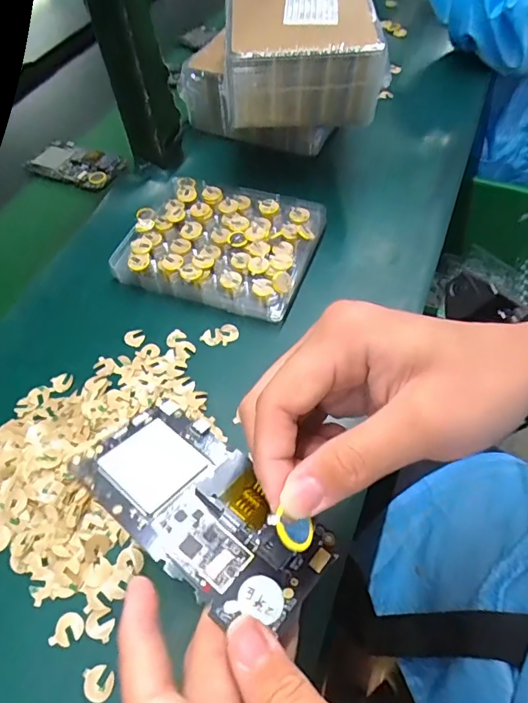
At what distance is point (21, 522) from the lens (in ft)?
1.058

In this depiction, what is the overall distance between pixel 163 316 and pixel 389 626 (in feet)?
1.137

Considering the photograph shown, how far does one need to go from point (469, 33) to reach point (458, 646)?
69.2 centimetres

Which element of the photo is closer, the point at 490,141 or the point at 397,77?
the point at 397,77

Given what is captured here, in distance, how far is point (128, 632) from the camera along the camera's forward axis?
17.7 cm

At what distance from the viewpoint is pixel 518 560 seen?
386mm

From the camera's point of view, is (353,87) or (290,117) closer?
(353,87)

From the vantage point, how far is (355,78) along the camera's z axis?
1.389 feet

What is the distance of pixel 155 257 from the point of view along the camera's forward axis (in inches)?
17.56

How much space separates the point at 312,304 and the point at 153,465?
24.7 cm

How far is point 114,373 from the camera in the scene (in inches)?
15.59

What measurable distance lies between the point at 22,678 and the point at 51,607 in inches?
1.50

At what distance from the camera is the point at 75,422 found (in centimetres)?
36.0

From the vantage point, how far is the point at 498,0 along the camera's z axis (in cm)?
58.5

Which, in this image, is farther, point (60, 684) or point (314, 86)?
point (314, 86)

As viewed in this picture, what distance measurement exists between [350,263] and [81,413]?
28.2 cm

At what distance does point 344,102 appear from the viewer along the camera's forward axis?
1.463 ft

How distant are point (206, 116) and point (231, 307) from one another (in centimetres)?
28.4

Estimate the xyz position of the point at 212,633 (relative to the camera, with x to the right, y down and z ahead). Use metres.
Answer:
(-0.021, 0.114, 0.191)

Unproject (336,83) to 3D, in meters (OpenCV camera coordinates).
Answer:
(0.066, -0.244, 0.429)

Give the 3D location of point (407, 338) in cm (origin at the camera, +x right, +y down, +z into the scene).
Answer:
(5.8, -0.5, 19.1)

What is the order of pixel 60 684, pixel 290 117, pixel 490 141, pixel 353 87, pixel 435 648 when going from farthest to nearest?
pixel 490 141, pixel 290 117, pixel 353 87, pixel 435 648, pixel 60 684

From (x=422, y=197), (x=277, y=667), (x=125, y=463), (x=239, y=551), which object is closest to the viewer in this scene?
(x=277, y=667)
